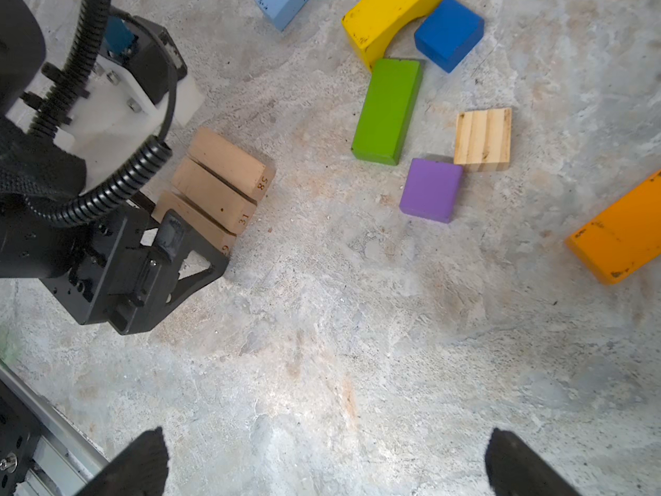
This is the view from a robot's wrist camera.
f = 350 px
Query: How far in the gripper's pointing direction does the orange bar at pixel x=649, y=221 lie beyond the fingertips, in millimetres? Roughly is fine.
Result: Looks like 93 mm.
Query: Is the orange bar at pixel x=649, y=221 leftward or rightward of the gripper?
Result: Easy: right.
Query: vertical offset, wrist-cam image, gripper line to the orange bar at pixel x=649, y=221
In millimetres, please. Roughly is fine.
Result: About 24 mm up.
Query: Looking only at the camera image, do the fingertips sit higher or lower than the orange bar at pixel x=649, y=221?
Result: The fingertips are lower in the camera image.
